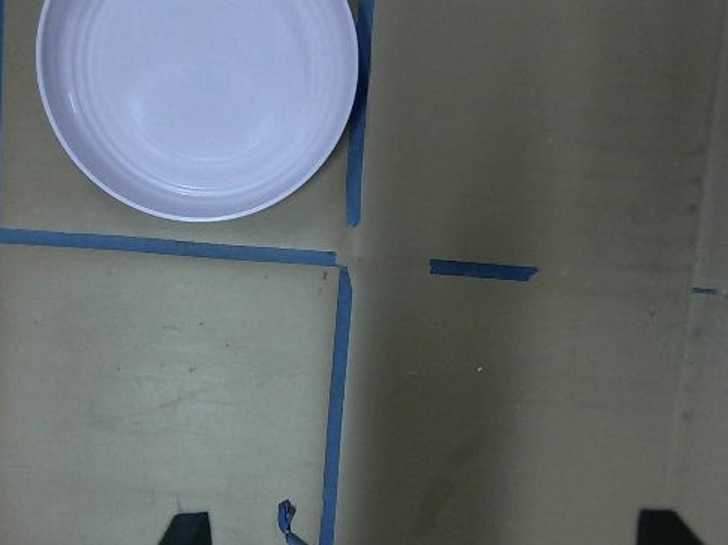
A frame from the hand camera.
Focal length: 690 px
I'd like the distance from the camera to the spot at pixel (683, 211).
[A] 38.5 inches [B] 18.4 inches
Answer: B
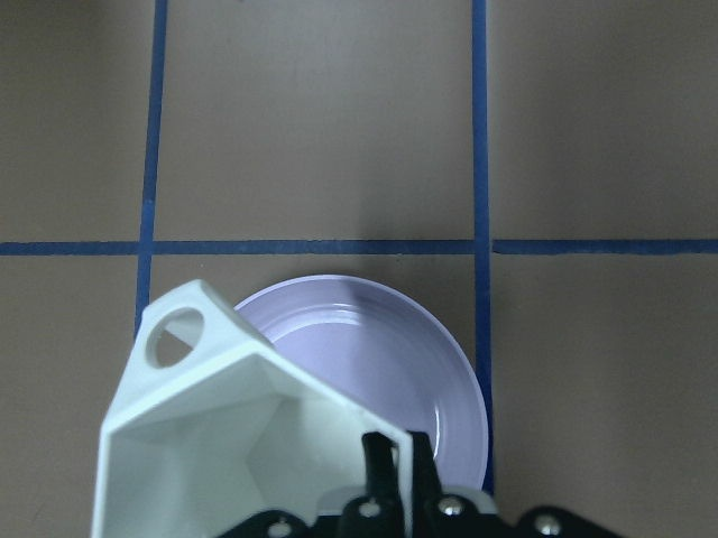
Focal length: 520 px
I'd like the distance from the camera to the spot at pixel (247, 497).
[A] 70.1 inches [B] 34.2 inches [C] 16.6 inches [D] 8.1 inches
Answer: D
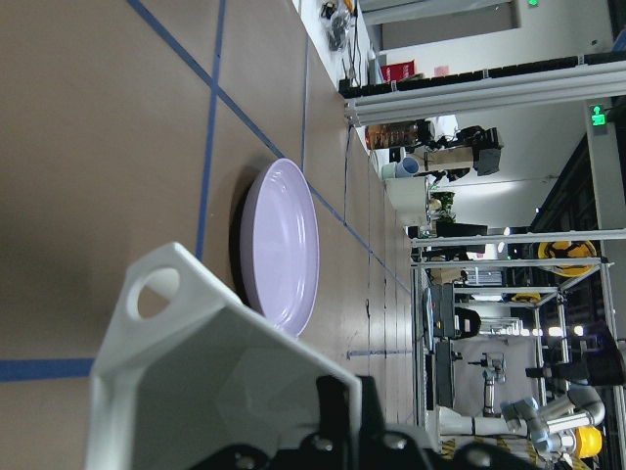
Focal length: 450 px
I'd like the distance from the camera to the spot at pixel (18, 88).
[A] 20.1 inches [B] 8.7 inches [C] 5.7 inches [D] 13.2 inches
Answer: B
